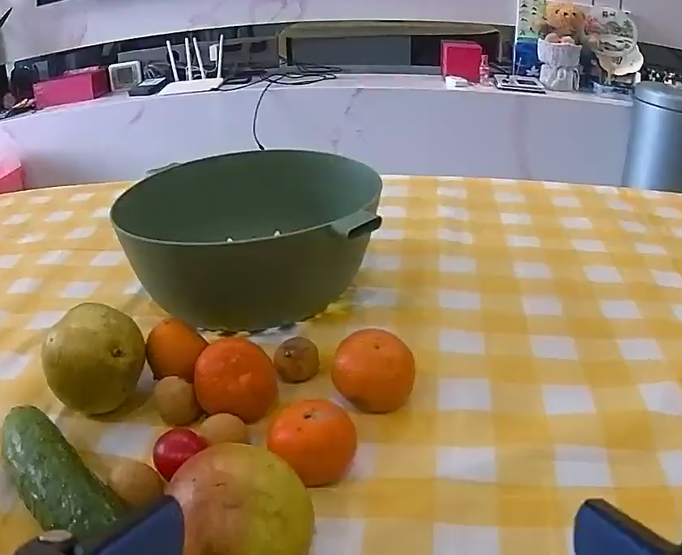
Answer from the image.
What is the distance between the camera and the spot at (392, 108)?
It's 1.791 m away.
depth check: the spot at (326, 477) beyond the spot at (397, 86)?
no
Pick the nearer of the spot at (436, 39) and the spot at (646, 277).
The spot at (646, 277) is closer to the camera.
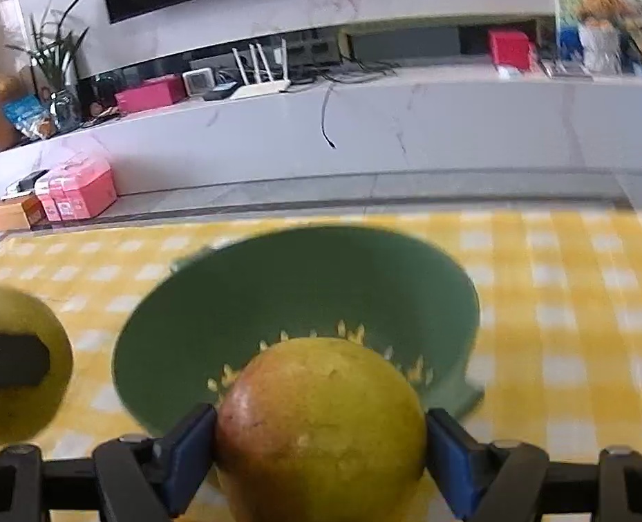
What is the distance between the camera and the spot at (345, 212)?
It's 1.525 m away.
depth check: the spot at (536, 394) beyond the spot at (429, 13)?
no
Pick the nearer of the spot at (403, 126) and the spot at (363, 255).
The spot at (363, 255) is closer to the camera.
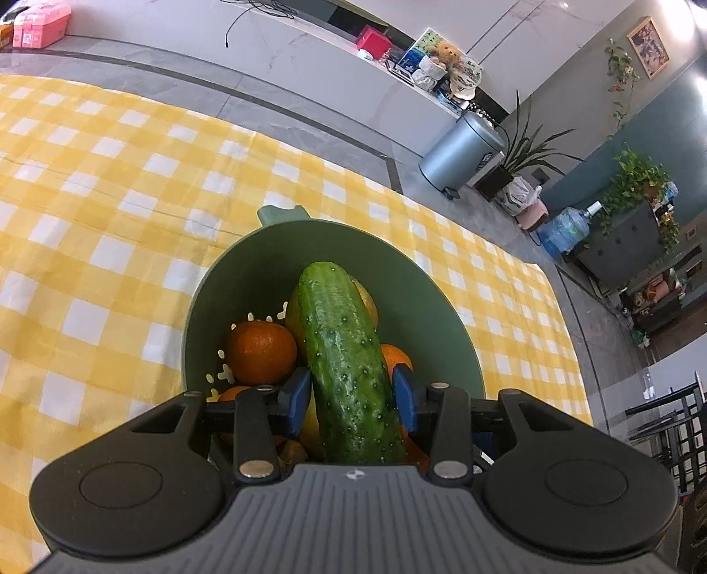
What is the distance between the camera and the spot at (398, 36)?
It's 1.291 m away.
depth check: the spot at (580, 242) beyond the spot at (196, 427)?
yes
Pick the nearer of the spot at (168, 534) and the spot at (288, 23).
The spot at (168, 534) is closer to the camera.
